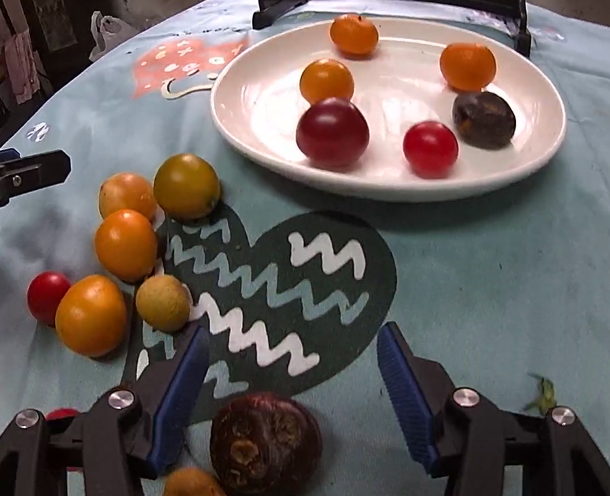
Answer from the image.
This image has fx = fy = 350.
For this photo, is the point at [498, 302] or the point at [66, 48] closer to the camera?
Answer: point at [498, 302]
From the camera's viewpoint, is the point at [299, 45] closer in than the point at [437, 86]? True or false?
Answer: False.
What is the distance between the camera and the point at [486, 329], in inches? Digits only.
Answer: 5.3
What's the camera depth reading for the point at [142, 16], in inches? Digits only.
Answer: 46.4
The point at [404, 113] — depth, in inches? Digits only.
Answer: 9.0
